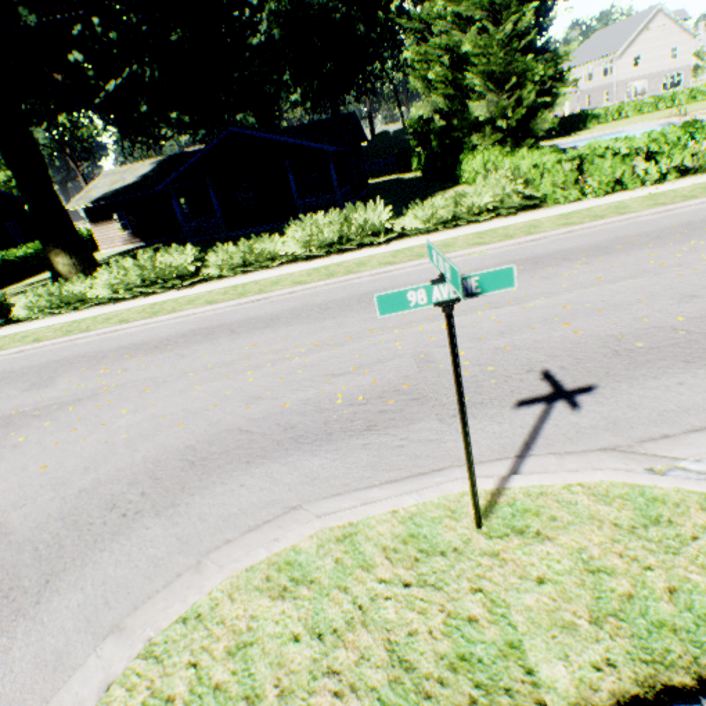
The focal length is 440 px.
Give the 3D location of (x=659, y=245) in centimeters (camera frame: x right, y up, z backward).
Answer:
(685, 241, -960)

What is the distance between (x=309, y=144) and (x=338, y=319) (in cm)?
1794

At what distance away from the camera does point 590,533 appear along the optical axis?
3615 millimetres

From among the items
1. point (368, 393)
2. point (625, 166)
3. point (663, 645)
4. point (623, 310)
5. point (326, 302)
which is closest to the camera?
point (663, 645)

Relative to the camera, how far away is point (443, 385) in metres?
6.34

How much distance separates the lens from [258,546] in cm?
442

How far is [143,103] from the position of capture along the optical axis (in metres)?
15.9

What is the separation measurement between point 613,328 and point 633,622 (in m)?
4.83

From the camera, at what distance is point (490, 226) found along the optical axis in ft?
47.4

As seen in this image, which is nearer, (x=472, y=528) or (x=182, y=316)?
(x=472, y=528)

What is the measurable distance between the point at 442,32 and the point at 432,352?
110ft

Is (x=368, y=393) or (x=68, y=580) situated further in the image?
(x=368, y=393)

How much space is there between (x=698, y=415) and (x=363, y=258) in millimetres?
10768

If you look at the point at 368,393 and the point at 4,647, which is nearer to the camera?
the point at 4,647

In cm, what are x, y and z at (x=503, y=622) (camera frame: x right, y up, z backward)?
(106, -189, -317)

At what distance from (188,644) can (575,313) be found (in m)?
7.05

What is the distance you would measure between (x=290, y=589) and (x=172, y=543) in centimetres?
162

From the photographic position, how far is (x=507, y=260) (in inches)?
434

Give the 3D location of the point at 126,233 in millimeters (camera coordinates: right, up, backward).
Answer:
(-17071, 9107, -33702)

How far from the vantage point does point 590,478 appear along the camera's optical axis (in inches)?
162

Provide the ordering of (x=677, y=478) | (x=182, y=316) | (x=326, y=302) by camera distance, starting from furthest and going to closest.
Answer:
(x=182, y=316) > (x=326, y=302) > (x=677, y=478)

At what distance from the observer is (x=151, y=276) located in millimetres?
15426

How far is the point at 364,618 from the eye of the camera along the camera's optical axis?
3435 mm
